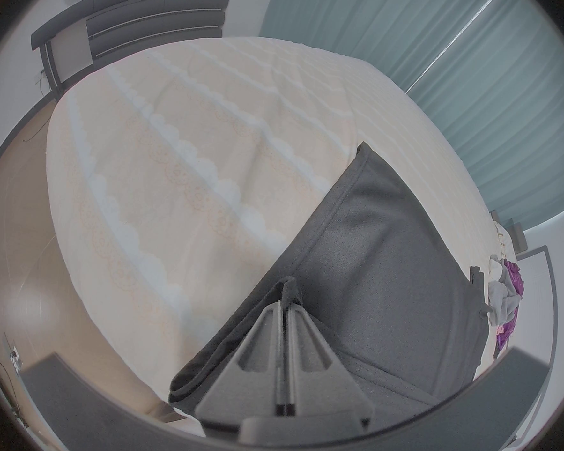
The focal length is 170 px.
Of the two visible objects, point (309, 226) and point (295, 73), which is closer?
point (309, 226)

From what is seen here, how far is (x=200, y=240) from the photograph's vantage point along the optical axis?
10.6 cm

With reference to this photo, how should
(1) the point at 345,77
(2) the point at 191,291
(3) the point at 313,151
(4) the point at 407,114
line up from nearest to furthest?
1. (2) the point at 191,291
2. (3) the point at 313,151
3. (1) the point at 345,77
4. (4) the point at 407,114

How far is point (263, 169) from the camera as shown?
0.462ft

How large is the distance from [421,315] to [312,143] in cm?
24.0

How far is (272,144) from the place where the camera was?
0.505 ft

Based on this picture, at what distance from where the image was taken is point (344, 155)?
0.184 meters

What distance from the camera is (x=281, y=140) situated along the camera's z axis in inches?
6.30

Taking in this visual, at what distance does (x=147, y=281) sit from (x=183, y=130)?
0.435 ft

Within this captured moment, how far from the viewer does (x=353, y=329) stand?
115 millimetres

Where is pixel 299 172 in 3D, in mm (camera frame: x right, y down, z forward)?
(16, -51, 153)

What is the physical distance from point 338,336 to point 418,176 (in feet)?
1.017

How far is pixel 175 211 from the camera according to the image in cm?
10.6

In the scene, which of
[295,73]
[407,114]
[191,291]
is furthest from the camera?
[407,114]

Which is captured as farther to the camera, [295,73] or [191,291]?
[295,73]

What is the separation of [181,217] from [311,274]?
0.103m

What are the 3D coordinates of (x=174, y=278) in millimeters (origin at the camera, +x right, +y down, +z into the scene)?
(-70, 34, 94)

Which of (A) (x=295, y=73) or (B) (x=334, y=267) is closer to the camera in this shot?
(B) (x=334, y=267)

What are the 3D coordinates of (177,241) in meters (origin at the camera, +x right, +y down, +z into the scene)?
(-0.071, 0.011, 0.101)

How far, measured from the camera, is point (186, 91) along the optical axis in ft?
0.485

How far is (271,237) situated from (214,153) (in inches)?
3.44

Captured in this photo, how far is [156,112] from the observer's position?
126 millimetres

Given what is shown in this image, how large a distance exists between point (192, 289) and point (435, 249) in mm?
294
